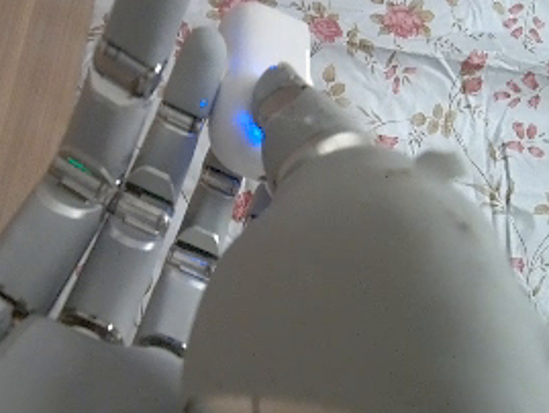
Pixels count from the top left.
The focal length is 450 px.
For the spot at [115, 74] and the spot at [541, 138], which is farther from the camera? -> spot at [541, 138]
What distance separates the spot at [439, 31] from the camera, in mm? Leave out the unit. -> 734
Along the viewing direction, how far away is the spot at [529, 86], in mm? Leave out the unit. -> 743
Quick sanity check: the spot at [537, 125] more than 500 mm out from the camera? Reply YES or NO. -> YES
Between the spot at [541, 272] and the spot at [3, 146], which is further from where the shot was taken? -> spot at [541, 272]
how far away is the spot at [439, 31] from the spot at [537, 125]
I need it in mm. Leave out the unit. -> 188
